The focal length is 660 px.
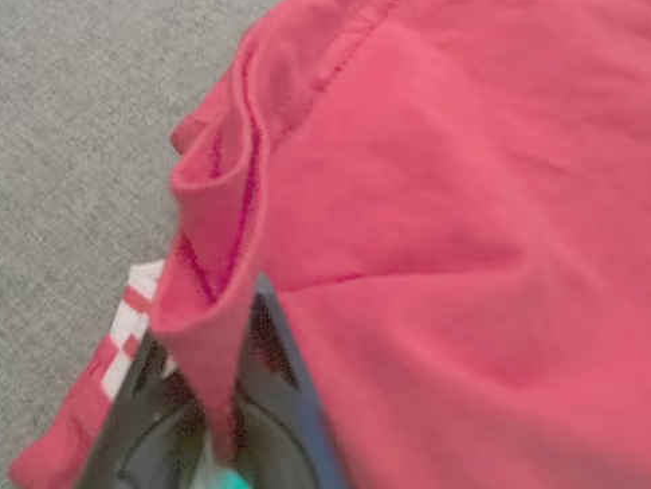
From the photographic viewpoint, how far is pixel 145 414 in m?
0.07

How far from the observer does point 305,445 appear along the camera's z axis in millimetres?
73

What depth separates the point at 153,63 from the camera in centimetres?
18.6

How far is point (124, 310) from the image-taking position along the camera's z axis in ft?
0.46

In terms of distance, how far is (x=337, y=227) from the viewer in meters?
0.13

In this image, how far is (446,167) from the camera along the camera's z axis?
0.13m

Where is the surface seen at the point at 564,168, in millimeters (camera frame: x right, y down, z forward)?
(48, -15, 145)

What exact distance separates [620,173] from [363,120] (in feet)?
0.17

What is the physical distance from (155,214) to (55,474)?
66 mm

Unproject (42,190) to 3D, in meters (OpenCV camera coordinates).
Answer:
(-0.074, -0.014, 0.163)

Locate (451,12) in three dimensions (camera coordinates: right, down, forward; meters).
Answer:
(0.027, -0.052, 0.153)

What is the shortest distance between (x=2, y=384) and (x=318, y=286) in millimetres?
76

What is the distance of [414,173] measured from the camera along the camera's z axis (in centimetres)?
13.4

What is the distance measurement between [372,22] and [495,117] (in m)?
0.04

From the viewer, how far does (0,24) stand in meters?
0.19

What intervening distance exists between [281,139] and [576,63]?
2.57 inches

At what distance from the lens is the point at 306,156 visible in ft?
0.45
